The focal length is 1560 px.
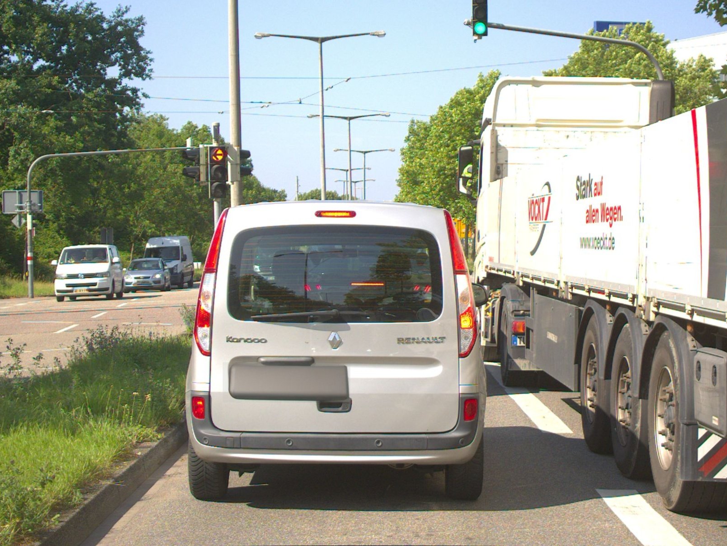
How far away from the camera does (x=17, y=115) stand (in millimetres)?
70259

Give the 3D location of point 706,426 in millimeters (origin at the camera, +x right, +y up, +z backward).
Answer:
(1804, -798, -8200)

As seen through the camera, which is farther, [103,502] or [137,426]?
[137,426]

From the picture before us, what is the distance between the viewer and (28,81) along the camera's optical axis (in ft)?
237

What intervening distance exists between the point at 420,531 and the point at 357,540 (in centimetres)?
38

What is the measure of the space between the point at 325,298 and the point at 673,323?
2730 mm

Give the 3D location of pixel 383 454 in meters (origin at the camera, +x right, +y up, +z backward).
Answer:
(0.11, -1.00, -8.66)

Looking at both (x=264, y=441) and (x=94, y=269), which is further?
(x=94, y=269)

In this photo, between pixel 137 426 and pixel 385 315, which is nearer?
pixel 385 315

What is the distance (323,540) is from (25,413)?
3504 millimetres

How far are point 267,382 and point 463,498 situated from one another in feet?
4.38

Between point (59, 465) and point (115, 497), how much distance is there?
0.38m

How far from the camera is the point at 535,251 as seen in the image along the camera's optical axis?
611 inches

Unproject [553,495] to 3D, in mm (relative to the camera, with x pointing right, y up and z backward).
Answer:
(1178, -1370, -9659)

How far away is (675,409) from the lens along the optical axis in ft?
30.1

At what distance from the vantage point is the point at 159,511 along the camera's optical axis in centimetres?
901

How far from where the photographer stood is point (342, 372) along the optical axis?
345 inches

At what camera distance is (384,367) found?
8767 mm

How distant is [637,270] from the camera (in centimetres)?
987

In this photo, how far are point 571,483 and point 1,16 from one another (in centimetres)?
6593

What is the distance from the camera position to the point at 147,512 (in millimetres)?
9003

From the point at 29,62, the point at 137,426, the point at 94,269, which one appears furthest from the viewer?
the point at 29,62

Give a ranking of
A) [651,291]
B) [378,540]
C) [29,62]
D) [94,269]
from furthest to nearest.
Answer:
[29,62] > [94,269] > [651,291] > [378,540]
